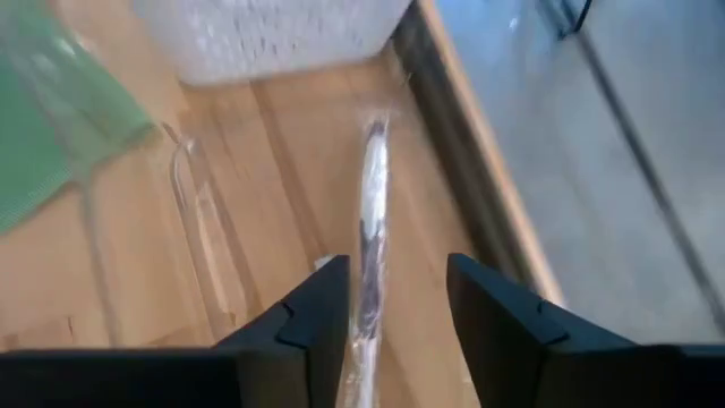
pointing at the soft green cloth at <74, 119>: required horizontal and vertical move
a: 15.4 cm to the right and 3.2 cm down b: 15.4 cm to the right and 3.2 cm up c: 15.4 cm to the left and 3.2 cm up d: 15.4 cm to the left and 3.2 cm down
c

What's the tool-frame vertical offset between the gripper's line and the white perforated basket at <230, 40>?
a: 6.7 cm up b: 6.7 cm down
a

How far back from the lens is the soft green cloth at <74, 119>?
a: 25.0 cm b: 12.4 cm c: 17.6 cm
c

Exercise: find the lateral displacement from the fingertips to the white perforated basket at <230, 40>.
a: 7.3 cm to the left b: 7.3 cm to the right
a

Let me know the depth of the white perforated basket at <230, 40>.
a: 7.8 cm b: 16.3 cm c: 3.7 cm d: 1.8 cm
b

